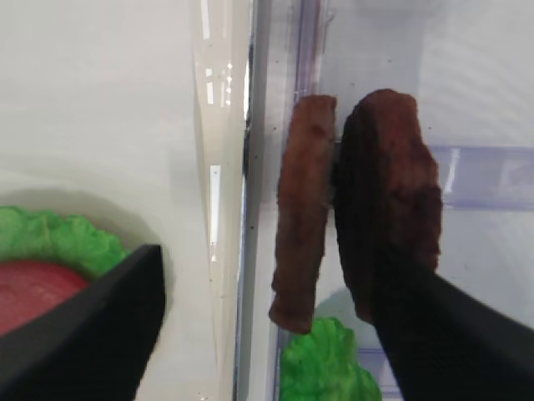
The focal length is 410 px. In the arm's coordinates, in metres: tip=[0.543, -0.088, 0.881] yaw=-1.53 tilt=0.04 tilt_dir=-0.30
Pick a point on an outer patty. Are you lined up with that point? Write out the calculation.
Outer patty: at (388, 185)
Spot straight below the gripper: (267, 249)
Gap right in the picture ≈ 0.037 m
Gap up in the picture ≈ 0.025 m
Picture right, in the arm's axes = (cos(yaw), sin(yaw)) = (cos(-1.53), sin(-1.53)) = (0.041, -0.999)
Picture up, in the arm's axes = (-sin(yaw), cos(yaw)) = (0.999, 0.041)
Move = gap right × picture right + gap up × picture up = 0.037 × (0.041, -0.999) + 0.025 × (0.999, 0.041) = (0.026, -0.036) m
New position = tip + move = (0.543, -0.088) + (0.026, -0.036) = (0.569, -0.124) m
Distance to move = √(0.026² + (-0.036)²) = 0.044 m
Lined up (within 0.02 m)? 0.044 ≥ 0.02, so no
